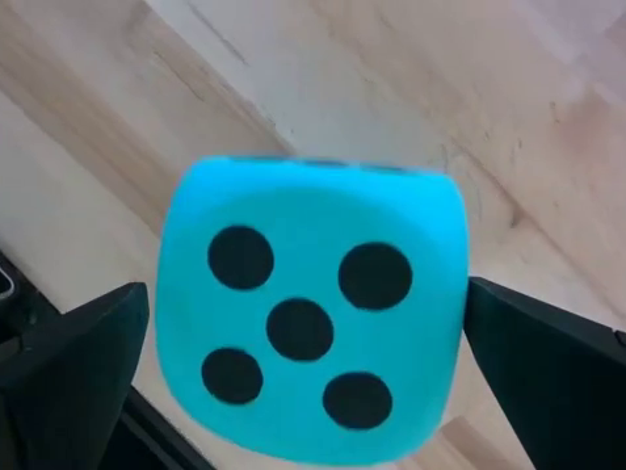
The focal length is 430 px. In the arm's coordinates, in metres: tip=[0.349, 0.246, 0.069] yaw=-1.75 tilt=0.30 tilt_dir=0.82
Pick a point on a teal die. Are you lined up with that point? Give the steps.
Teal die: at (309, 306)
Going straight down, the gripper lands at: (315, 304)
Offset right in the image ~ -0.001 m
Offset up in the image ~ 0.001 m
Image right, in the arm's axes = (cos(yaw), sin(yaw)) = (cos(-1.75), sin(-1.75)) = (-0.178, -0.984)
Image up, in the arm's axes = (-sin(yaw), cos(yaw)) = (0.984, -0.178)
Move = offset right * image right + offset up * image up = -0.001 * (-0.178, -0.984) + 0.001 * (0.984, -0.178) = (0.001, 0.001) m
Target = tip + move = (0.349, 0.246) + (0.001, 0.001) = (0.350, 0.247) m
Distance to move = sqrt(0.001**2 + 0.001**2) = 0.001 m
Lined up (within 0.02 m)? 0.001 < 0.02, so yes
